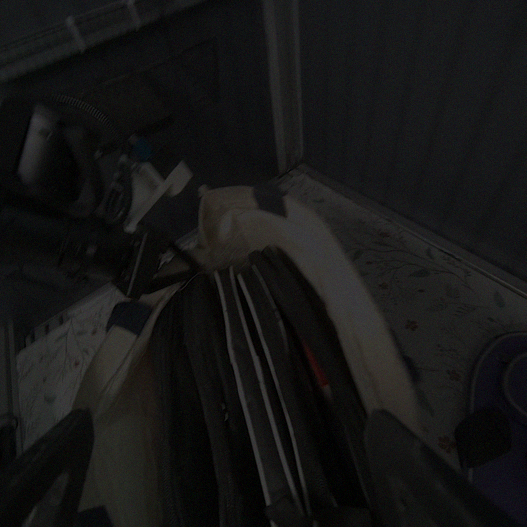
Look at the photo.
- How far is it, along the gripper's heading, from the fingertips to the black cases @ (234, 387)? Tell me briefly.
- 129mm forward.
